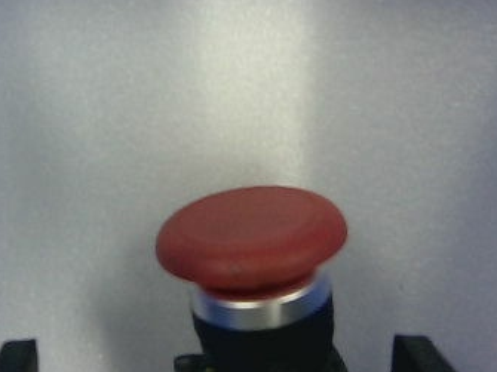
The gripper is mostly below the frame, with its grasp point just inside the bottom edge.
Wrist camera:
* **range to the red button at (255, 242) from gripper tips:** 0.042 m
